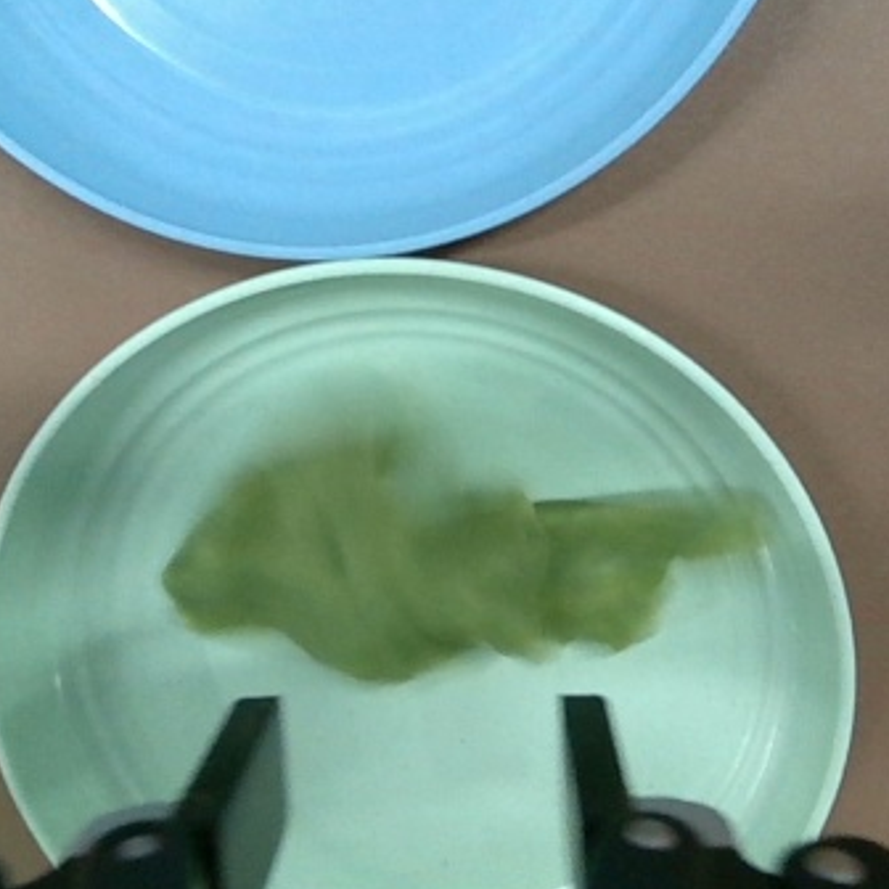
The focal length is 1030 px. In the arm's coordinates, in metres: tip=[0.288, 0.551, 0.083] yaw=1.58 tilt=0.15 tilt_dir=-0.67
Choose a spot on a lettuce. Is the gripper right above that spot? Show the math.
Lettuce: at (429, 567)
Going straight down, the gripper lands at: (464, 568)
Offset right in the picture ~ -0.008 m
Offset up in the picture ~ 0.000 m
Picture right, in the arm's axes = (cos(yaw), sin(yaw)) = (cos(1.58), sin(1.58)) = (-0.009, 1.000)
Picture up, in the arm's axes = (-sin(yaw), cos(yaw)) = (-1.000, -0.009)
Move = offset right * picture right + offset up * picture up = -0.008 * (-0.009, 1.000) + 0.000 * (-1.000, -0.009) = (0.000, -0.008) m
Goal = tip + move = (0.288, 0.551) + (0.000, -0.008) = (0.288, 0.543) m
Length of the move = sqrt(0.000**2 + (-0.008)**2) = 0.008 m
Lined up (within 0.02 m)? 0.008 < 0.02, so yes
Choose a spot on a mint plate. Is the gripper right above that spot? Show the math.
Mint plate: at (747, 707)
Going straight down, the gripper lands at: (464, 568)
Offset right in the picture ~ 0.064 m
Offset up in the picture ~ -0.034 m
Picture right, in the arm's axes = (cos(yaw), sin(yaw)) = (cos(1.58), sin(1.58)) = (-0.009, 1.000)
Picture up, in the arm's axes = (-sin(yaw), cos(yaw)) = (-1.000, -0.009)
Move = offset right * picture right + offset up * picture up = 0.064 * (-0.009, 1.000) + (-0.034) * (-1.000, -0.009) = (0.033, 0.064) m
Goal = tip + move = (0.288, 0.551) + (0.033, 0.064) = (0.321, 0.615) m
Length of the move = sqrt(0.033**2 + 0.064**2) = 0.072 m
Lined up (within 0.02 m)? 0.072 >= 0.02, so no
